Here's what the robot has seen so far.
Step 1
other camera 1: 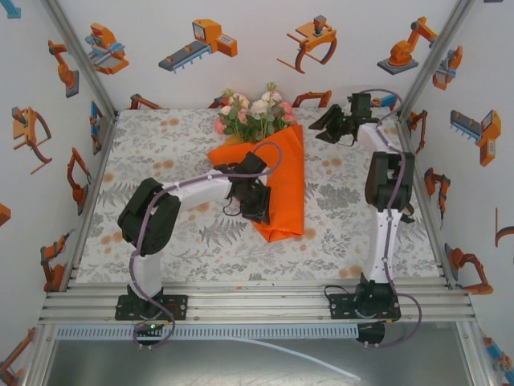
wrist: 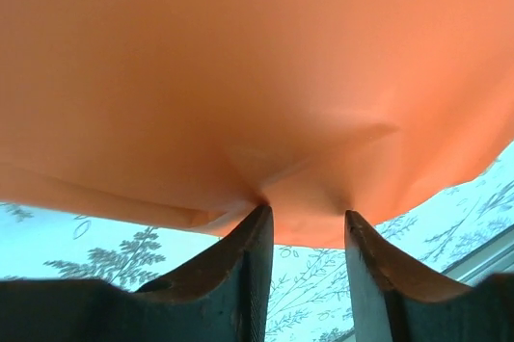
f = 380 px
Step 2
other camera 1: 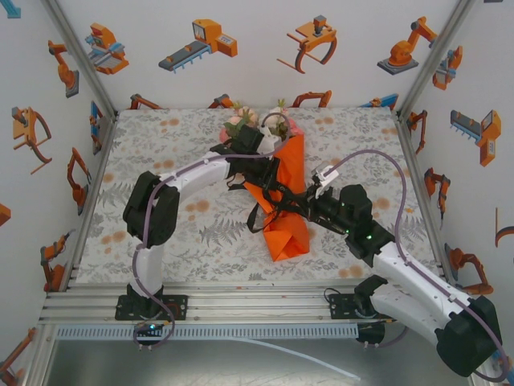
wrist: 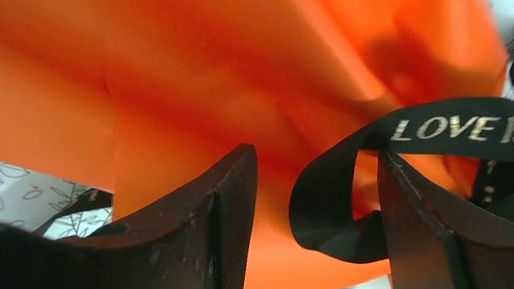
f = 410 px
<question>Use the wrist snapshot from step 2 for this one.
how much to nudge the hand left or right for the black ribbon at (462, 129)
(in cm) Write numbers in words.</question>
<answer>Five centimetres right</answer>
